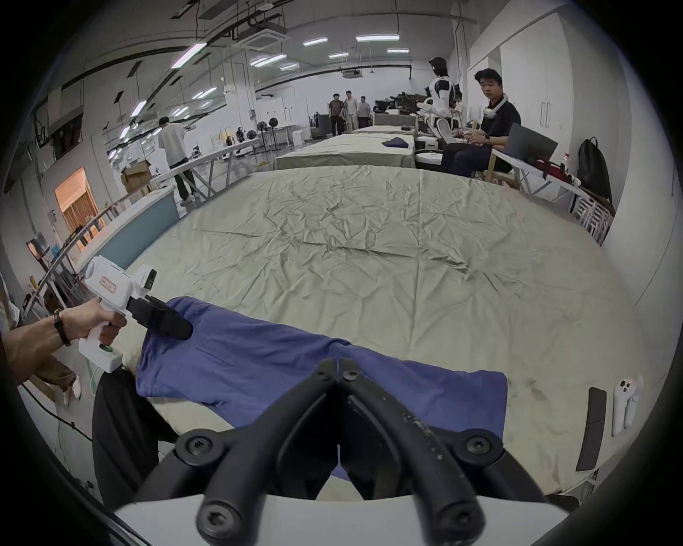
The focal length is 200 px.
> How far does the surface at column 256, row 187 sit from the surface at column 249, row 153?
678.9 centimeters
> What's the z-distance of the surface at column 249, row 153 from the camera?
574.1 centimeters
> distance from the surface at column 469, row 268 to the surface at column 457, row 136?
169.4 centimeters
